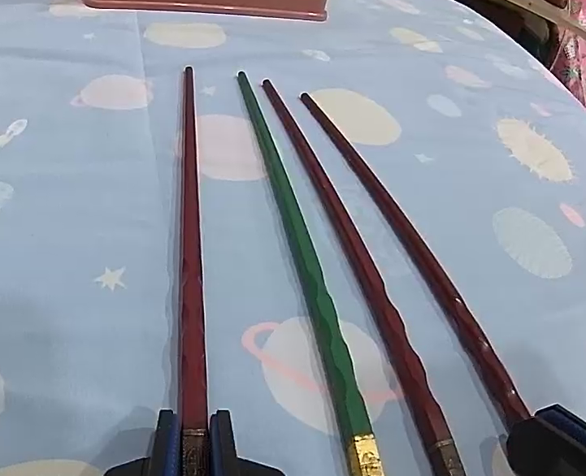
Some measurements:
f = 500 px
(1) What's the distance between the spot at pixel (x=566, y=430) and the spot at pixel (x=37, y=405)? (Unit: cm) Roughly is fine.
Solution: 16
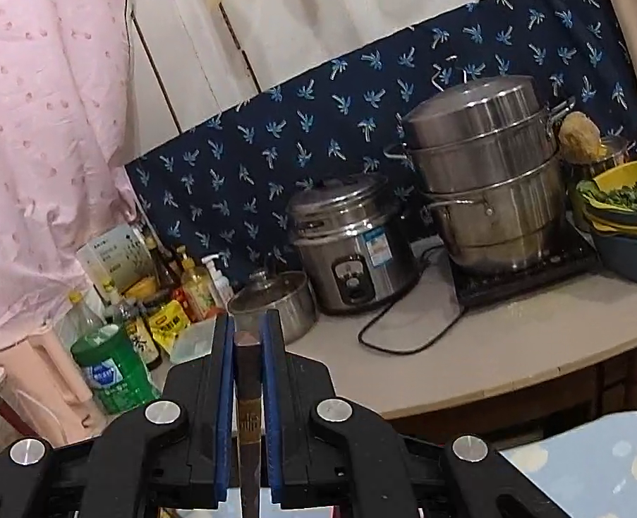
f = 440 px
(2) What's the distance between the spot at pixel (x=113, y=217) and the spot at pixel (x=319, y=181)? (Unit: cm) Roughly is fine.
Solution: 62
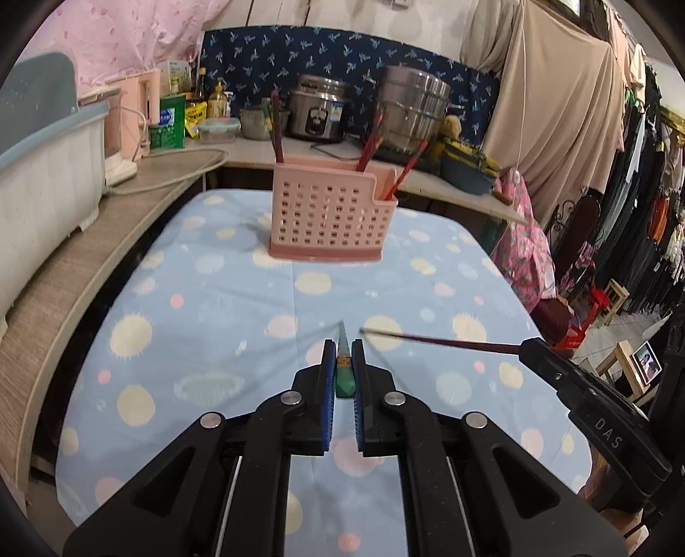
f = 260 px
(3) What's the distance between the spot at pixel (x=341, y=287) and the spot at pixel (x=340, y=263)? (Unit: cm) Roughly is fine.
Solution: 6
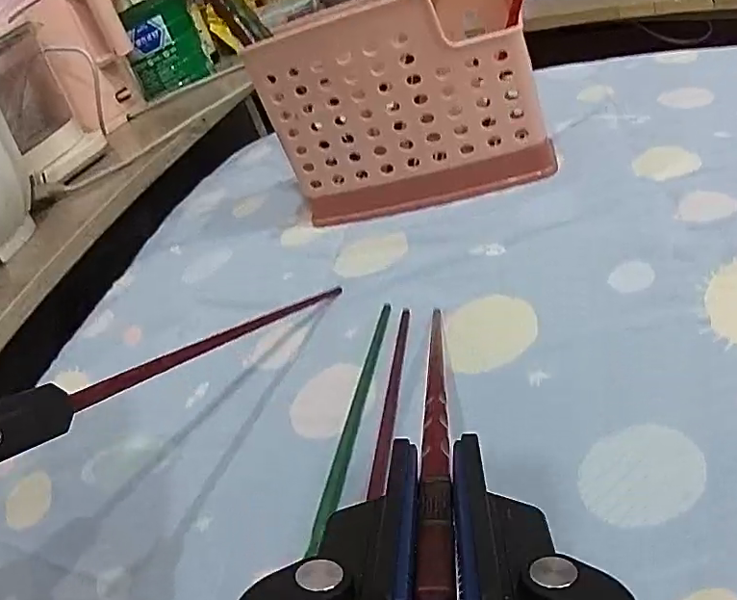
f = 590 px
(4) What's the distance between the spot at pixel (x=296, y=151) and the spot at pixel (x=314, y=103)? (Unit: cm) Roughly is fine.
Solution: 4
